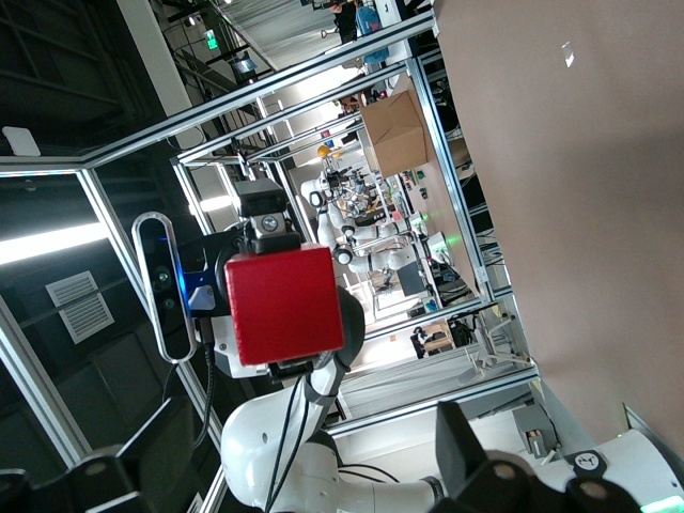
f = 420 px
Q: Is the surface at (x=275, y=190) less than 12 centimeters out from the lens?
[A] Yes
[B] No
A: [B]
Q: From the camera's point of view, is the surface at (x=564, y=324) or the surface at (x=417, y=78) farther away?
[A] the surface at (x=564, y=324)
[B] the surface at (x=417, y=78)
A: [B]
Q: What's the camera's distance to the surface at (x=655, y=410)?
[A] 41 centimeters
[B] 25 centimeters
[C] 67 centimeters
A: [C]
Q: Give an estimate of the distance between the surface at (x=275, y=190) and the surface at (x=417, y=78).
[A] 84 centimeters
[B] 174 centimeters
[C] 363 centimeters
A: [B]
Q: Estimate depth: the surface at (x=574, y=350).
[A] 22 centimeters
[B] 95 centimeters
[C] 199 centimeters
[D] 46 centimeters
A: [B]
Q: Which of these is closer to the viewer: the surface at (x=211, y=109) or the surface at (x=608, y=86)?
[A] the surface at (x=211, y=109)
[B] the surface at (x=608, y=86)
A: [B]
